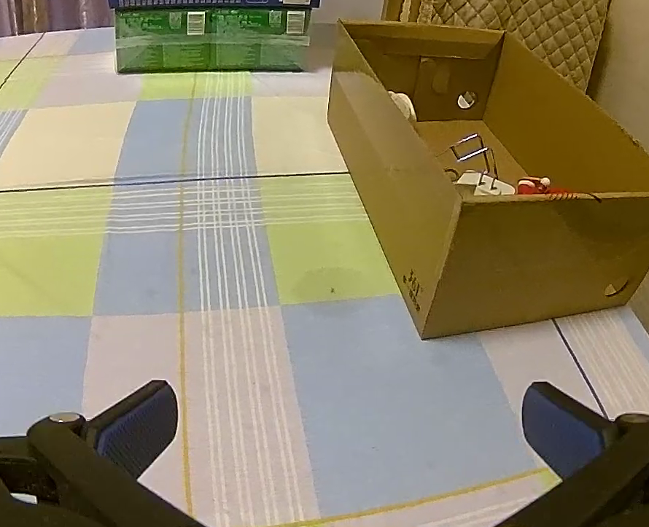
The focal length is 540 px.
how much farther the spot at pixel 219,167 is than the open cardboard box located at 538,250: 18.7 cm
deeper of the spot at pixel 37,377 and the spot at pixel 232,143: the spot at pixel 232,143
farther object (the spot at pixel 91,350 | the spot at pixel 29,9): the spot at pixel 29,9
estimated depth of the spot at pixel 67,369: 35.1 cm
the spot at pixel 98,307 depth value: 39.6 cm
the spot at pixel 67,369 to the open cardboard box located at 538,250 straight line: 34.1 cm
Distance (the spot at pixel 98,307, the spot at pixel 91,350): 4.2 cm
